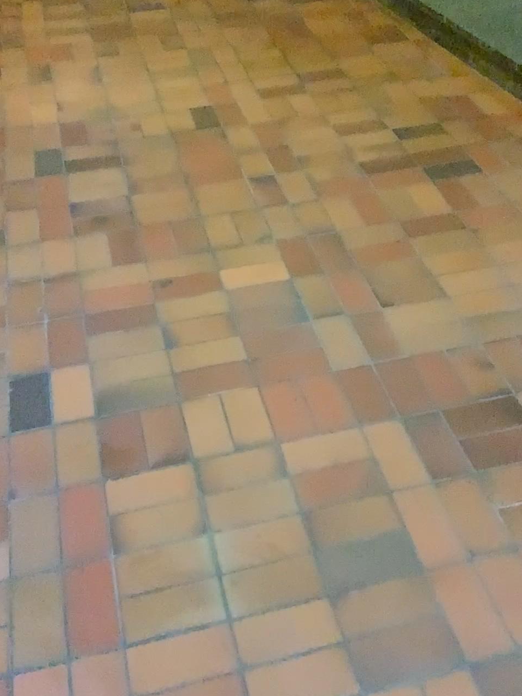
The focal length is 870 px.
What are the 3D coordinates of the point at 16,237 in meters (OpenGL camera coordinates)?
(-0.77, 0.35, -2.76)

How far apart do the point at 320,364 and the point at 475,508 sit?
571 mm

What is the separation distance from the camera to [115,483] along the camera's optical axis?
2.00 m

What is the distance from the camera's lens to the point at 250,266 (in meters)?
2.62

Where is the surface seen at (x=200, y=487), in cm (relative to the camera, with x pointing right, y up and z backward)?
(-13, -31, -199)

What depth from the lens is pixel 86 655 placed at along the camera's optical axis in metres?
1.69

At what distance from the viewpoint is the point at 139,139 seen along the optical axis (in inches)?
128

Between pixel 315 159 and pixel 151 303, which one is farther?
pixel 315 159

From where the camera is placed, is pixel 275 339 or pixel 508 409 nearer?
pixel 508 409

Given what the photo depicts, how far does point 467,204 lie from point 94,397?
4.60 feet

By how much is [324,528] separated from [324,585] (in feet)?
0.46

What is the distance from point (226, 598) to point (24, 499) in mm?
515

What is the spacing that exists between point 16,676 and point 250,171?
1884 millimetres

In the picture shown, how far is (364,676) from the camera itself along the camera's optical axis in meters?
1.64

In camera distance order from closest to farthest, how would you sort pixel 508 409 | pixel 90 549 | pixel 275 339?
pixel 90 549 < pixel 508 409 < pixel 275 339

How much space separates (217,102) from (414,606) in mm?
2340

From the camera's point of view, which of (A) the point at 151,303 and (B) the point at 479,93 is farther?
(B) the point at 479,93

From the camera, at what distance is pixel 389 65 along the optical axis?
371cm

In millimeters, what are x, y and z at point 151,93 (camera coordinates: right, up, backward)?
(-454, 1050, -3549)

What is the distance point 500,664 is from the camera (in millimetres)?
1648

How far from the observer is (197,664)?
1.67 meters

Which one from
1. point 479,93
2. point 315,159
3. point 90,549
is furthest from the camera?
point 479,93

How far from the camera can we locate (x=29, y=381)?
2262 mm
